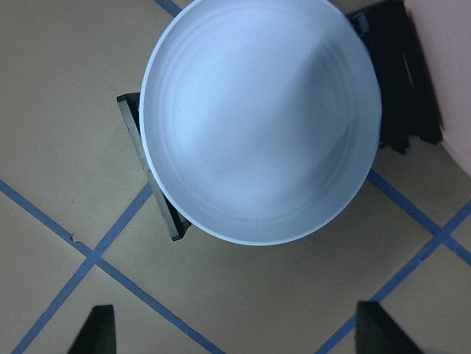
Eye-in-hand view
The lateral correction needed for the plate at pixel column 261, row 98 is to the right.
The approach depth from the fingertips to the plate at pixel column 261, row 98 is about 17.7 centimeters.
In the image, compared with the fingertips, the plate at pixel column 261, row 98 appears higher.
